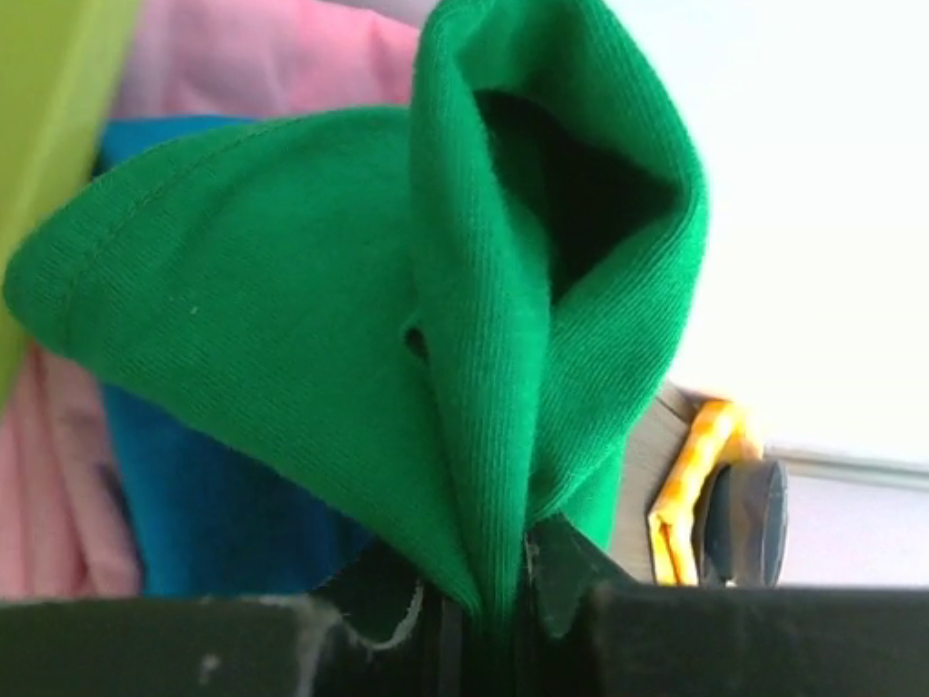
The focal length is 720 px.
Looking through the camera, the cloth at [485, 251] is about 9.3 centimeters away.
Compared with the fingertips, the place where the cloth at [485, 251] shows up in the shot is higher.
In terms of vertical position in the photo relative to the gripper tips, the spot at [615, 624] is further down.
